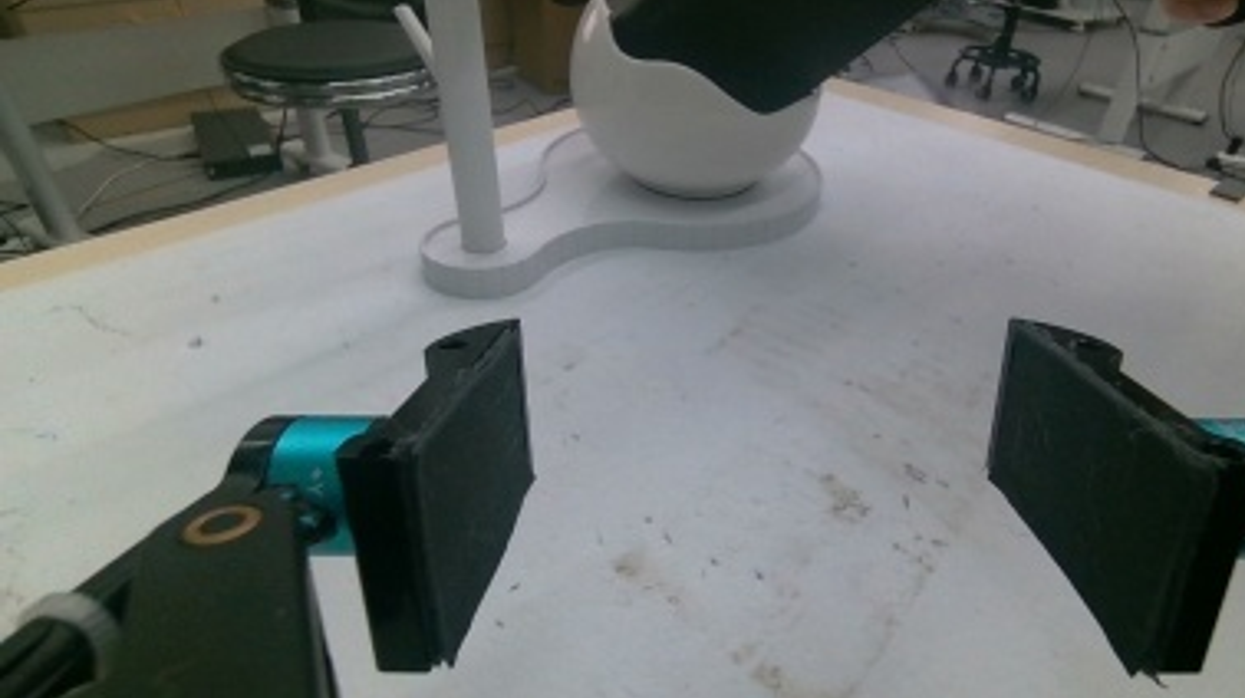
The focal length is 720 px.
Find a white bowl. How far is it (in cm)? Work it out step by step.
Location: (690, 143)
Opposite edges: (577, 30), (773, 169)
Apparent size = sqrt((773 - 577)^2 + (169 - 30)^2) = 240 px
Physical size: about 12.0 cm
Depth = focal length * physical size / apparent size = 720 * 12.0 / 240 = 36.0 cm
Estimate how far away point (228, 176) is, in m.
1.859
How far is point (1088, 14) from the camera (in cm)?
352.7
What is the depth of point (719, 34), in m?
0.321
